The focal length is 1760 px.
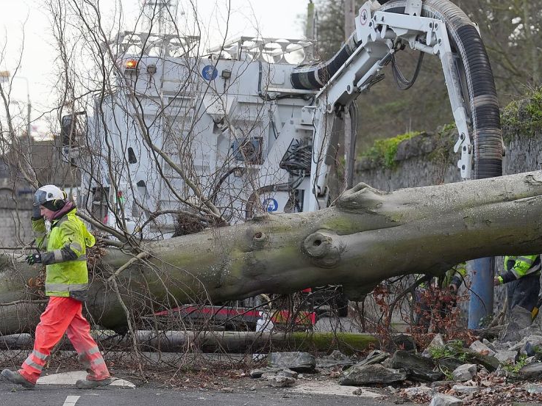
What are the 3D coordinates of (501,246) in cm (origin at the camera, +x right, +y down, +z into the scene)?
(186, 35, 1425)

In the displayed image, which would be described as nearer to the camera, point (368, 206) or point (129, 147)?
point (368, 206)

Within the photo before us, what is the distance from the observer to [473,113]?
1707 cm

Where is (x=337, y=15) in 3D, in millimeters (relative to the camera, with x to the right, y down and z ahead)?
(2101, -5954, 55994)

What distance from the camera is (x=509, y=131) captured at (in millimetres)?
22189

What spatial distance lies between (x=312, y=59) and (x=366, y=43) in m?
4.31

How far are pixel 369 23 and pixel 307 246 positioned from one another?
7.22 m

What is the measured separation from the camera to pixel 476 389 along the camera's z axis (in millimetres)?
12719

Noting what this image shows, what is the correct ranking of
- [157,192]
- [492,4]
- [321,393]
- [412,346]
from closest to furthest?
[321,393]
[412,346]
[157,192]
[492,4]

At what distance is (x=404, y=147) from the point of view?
33.1m

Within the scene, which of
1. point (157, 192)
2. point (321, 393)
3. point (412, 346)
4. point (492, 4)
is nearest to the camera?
point (321, 393)

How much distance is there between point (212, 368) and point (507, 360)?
2.50 metres

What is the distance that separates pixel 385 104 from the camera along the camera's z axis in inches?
2020

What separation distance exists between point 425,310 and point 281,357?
6.16 feet

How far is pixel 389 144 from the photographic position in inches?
1402

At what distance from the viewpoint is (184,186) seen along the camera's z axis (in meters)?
16.3

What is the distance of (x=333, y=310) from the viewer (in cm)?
1618

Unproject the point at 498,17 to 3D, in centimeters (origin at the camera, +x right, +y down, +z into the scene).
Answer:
(541, -442, 4190)

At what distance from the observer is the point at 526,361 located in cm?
1408

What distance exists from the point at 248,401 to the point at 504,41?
30.6m

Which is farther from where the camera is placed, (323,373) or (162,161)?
(162,161)

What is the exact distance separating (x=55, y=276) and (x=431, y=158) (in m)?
17.2

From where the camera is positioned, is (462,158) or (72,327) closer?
(72,327)
